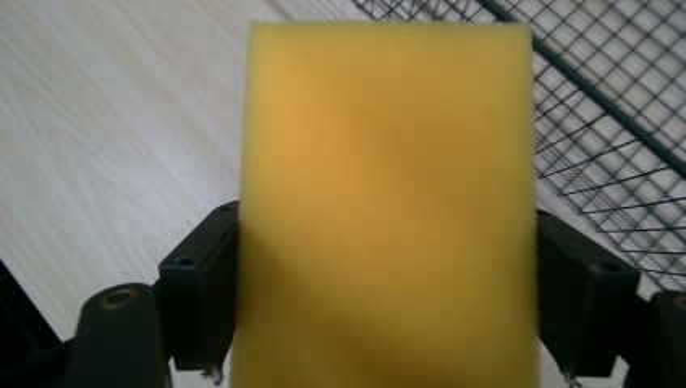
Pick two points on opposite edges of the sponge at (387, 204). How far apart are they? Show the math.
Real size ~ 6.5 cm
Opposite edges: (241, 204), (533, 204)
Size in the image = 533 - 241 = 292 px
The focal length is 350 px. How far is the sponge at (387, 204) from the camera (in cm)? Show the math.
Distance = focal length * real size / size in the image = 350 * 6.5 / 292 = 7.8 cm
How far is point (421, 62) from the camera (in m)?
0.077
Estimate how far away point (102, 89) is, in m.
0.217
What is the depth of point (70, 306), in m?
0.198
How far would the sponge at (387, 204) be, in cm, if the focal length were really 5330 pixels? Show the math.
Distance = focal length * real size / size in the image = 5330 * 6.5 / 292 = 118.6 cm
